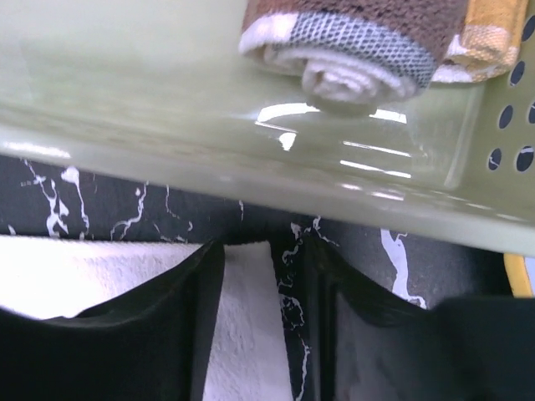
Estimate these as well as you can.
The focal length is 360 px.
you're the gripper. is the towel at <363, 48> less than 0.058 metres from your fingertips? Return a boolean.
false
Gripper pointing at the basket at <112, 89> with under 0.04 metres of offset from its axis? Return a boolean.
false
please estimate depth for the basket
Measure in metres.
0.149 metres
